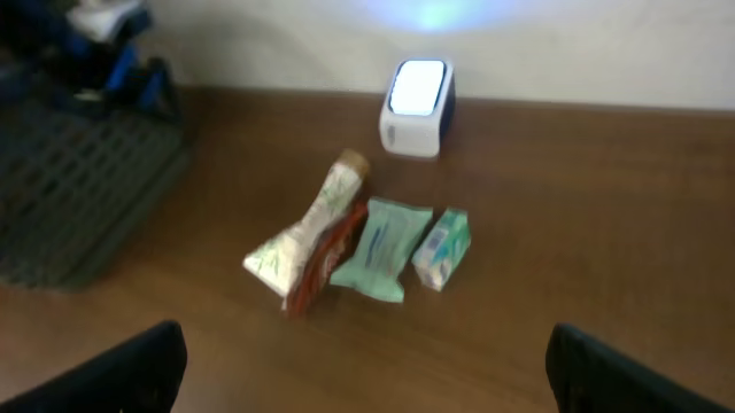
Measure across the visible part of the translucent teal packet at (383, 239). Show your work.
True size: about 11.8 cm
Edge pixels: (365, 294), (396, 203)
Size in pixels = sqrt((396 - 365)^2 + (294 - 203)^2) = 96 px
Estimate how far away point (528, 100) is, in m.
0.57
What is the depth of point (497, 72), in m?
0.55
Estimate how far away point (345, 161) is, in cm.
51.4
